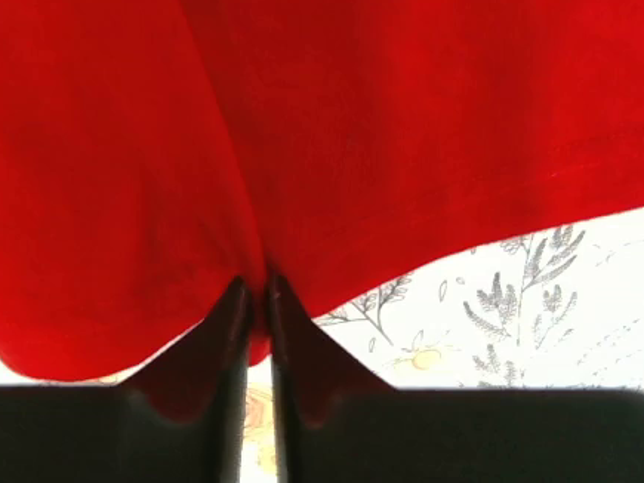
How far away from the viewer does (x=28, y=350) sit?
0.505 feet

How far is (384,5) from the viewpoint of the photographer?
11.9 centimetres

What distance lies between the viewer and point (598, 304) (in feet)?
0.66

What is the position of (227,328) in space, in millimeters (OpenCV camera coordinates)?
(-17, 15, 104)

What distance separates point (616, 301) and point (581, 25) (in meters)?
0.11

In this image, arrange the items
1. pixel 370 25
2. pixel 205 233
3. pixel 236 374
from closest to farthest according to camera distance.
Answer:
pixel 236 374 < pixel 370 25 < pixel 205 233

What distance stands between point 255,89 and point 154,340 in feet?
0.24

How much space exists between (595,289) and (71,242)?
16.0 cm

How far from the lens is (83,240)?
0.452ft

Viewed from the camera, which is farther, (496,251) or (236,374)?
(496,251)

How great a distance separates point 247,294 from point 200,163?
0.03m

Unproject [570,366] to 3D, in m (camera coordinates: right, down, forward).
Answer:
(0.089, 0.045, 0.221)

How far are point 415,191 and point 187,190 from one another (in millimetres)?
56

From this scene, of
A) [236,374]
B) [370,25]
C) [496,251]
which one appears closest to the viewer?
[236,374]

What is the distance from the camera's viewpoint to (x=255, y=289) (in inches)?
5.25

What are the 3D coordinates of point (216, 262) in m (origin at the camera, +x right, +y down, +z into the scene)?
(-0.027, 0.005, 0.147)

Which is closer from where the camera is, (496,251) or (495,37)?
(495,37)

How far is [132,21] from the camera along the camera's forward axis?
113mm

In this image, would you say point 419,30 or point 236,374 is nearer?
point 236,374

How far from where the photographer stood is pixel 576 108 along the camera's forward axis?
0.456 feet

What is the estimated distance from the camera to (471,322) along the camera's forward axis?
197 mm

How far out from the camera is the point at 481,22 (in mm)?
125

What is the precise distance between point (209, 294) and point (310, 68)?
0.06 m
